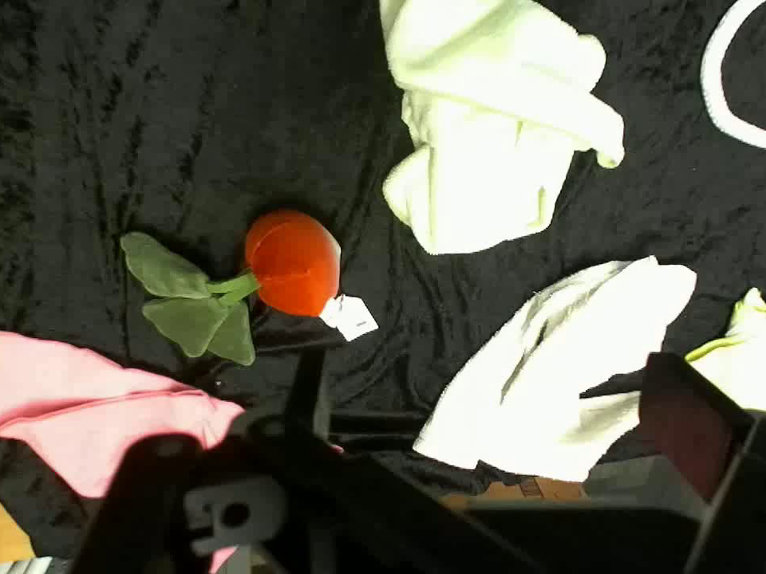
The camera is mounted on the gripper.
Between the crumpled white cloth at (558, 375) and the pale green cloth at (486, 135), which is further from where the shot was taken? The crumpled white cloth is further away.
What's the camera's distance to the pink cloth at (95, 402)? 21.4 inches or so.
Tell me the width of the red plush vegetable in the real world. Looks like 2.9 inches.
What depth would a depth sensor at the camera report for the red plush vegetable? 17.1 inches, roughly.
